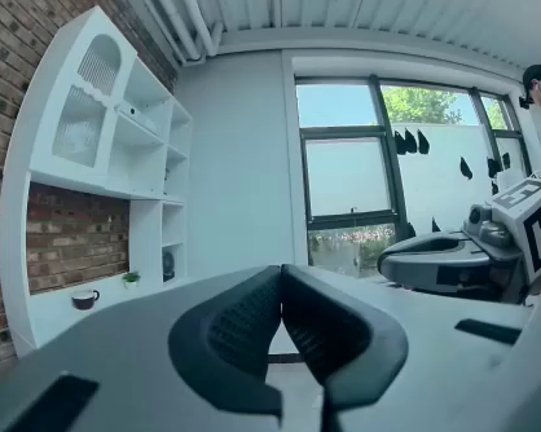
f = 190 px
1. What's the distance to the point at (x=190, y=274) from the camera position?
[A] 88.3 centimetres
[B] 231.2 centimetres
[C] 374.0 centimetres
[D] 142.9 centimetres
[D] 142.9 centimetres
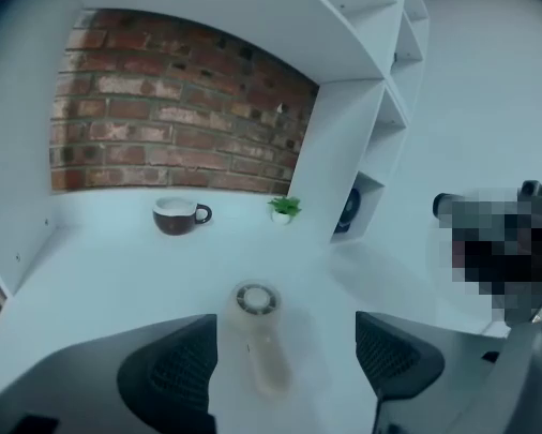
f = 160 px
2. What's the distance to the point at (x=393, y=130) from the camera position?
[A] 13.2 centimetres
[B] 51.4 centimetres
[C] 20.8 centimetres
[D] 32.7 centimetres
[B] 51.4 centimetres
